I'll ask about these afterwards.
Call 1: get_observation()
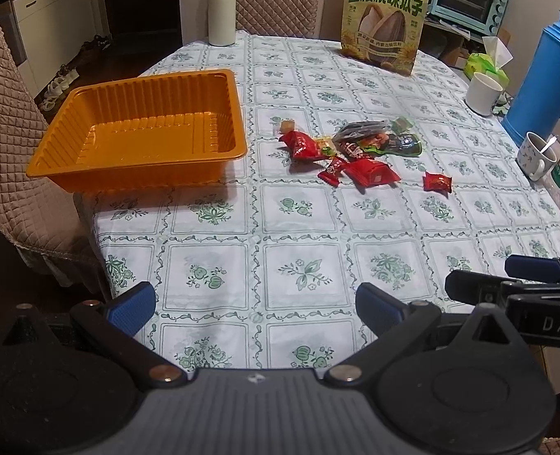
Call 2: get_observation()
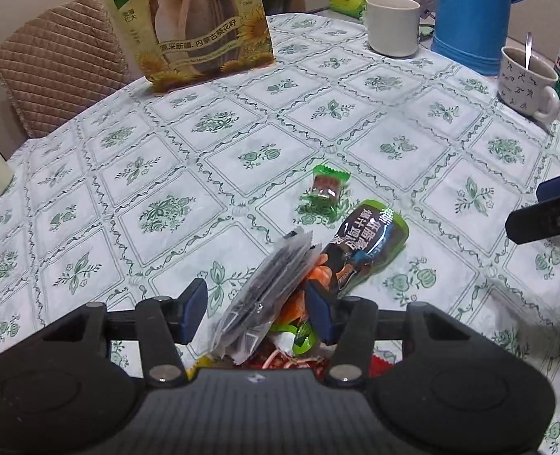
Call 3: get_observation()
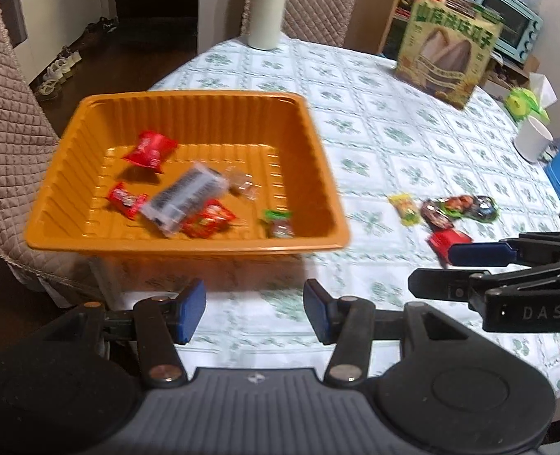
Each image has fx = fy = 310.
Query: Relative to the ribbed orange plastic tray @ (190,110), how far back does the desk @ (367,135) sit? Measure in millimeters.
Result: 108
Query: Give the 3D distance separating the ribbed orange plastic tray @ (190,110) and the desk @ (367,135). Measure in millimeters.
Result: 262
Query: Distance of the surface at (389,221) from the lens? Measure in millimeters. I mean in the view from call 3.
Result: 347
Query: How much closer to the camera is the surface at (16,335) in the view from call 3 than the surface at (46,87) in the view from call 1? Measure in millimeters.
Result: 957
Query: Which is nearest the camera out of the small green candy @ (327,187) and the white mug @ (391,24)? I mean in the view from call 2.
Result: small green candy
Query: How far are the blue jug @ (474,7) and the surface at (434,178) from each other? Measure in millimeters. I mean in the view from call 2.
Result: 301
